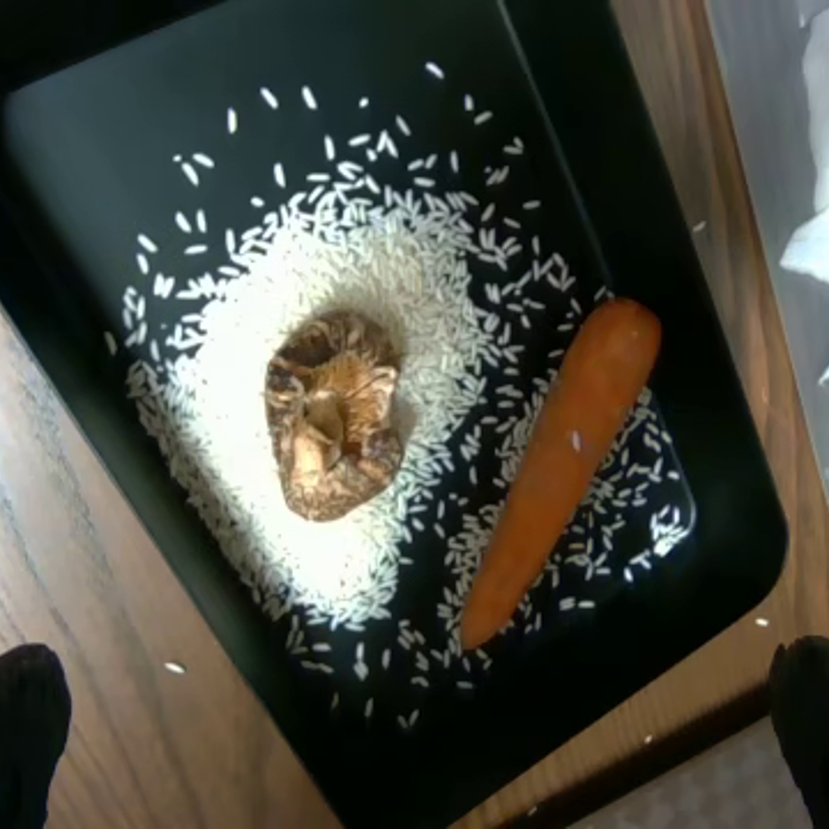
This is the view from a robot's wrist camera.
Query: On a centred gripper, which side is a bumper pad against the carrot least needed, right or left?
Result: left
Query: For a narrow frame that holds only half the photo, left or right, which half should go in so the carrot is excluded?
Result: left
